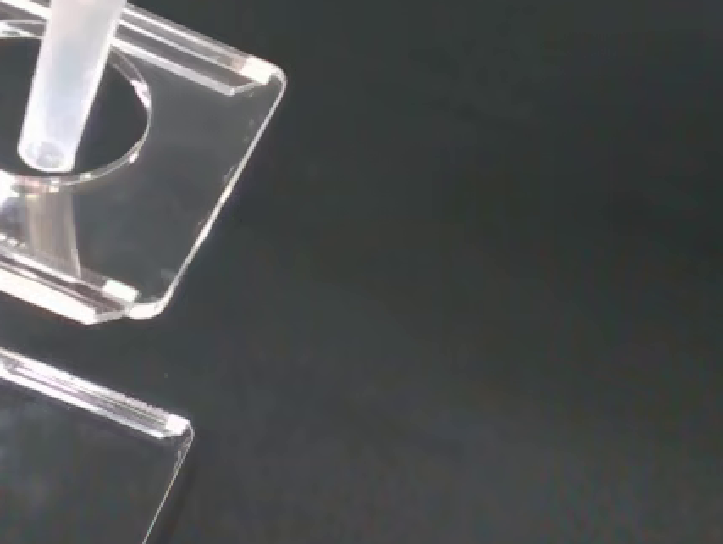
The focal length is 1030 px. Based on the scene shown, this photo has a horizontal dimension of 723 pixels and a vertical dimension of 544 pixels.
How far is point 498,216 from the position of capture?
474mm

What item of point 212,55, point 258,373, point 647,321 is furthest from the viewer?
point 647,321

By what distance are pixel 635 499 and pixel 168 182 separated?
0.263 meters

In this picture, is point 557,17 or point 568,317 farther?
point 557,17

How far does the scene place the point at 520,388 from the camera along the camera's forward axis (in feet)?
1.359

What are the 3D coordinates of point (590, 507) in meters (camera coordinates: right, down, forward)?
(0.083, 0.086, 0.388)

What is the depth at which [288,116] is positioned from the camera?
48.3 cm

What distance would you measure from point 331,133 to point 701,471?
0.707 ft

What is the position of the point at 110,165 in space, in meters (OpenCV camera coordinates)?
(-0.048, -0.020, 0.196)

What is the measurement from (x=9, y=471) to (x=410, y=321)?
0.164 metres

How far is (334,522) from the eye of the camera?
0.358 m

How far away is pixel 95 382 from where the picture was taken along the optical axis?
368 mm

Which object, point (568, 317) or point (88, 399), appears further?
point (568, 317)

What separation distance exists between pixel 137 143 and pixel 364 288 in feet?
0.761

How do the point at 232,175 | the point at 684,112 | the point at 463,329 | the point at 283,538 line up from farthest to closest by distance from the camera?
the point at 684,112 → the point at 463,329 → the point at 283,538 → the point at 232,175

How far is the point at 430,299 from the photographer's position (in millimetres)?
432

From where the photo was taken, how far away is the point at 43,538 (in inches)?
12.93

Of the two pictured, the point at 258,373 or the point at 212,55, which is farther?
the point at 258,373

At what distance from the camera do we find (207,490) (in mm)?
354

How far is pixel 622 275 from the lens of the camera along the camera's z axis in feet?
1.540

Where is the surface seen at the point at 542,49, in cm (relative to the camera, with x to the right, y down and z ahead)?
(9.9, -12.2, 56.6)

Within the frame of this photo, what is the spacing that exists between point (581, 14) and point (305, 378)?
0.317m

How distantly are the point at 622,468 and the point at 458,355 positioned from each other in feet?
0.244
